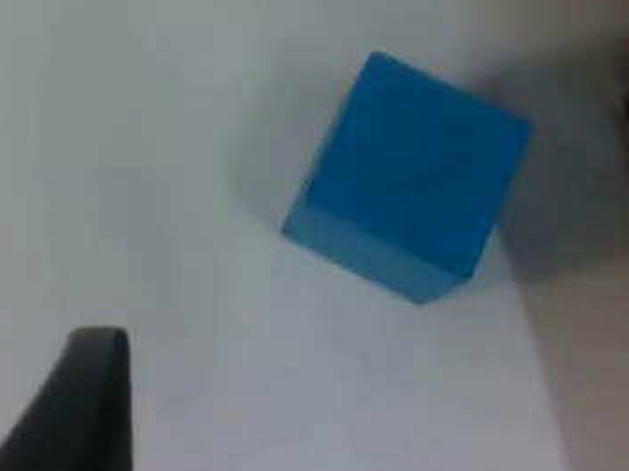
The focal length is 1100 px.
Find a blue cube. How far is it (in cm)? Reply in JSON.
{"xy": [404, 192], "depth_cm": 29.4}
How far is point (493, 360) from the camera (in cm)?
32.8
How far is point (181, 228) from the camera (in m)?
0.338
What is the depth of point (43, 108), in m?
0.349
